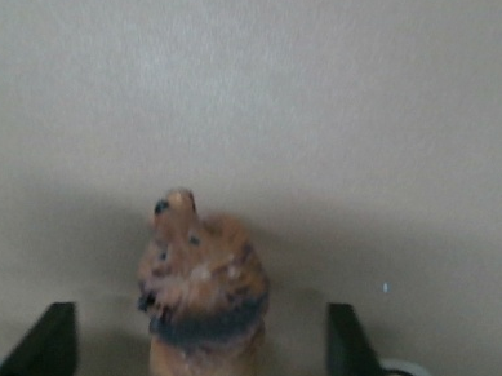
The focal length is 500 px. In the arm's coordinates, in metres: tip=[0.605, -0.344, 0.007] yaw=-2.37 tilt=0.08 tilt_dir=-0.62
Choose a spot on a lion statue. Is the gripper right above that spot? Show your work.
Lion statue: pixel (203, 313)
Spot straight below the gripper: (202, 321)
Gap right in the image: about 0.004 m
Gap up in the image: about 0.020 m
Image right, in the arm's axes = (cos(yaw), sin(yaw)) = (cos(-2.37), sin(-2.37)) = (-0.717, -0.697)
Image up, in the arm's axes = (-sin(yaw), cos(yaw)) = (0.697, -0.717)
Move = gap right * image right + gap up * image up = 0.004 * (-0.717, -0.697) + 0.020 * (0.697, -0.717) = (0.011, -0.017) m
Goal = tip + move = (0.605, -0.344) + (0.011, -0.017) = (0.616, -0.361) m
Distance to move = sqrt(0.011^2 + (-0.017)^2) = 0.02025 m
Lined up (within 0.02 m)? 0.02025 >= 0.02, so no
